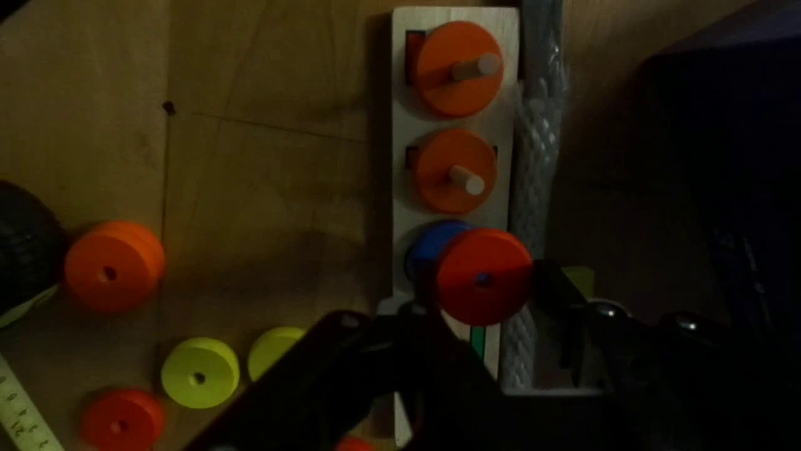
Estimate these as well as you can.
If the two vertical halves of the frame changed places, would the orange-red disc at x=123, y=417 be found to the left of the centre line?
no
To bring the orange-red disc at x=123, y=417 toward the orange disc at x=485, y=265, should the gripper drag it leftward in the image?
no
